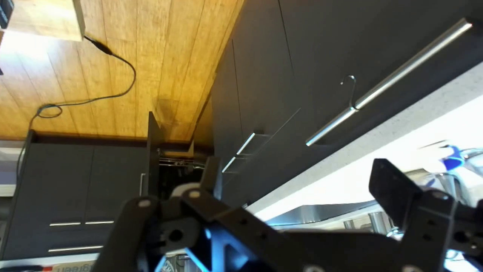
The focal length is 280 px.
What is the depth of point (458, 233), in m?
0.11
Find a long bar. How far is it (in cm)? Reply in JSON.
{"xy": [391, 81], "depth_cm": 41.9}
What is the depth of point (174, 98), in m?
1.84
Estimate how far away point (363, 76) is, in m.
0.49
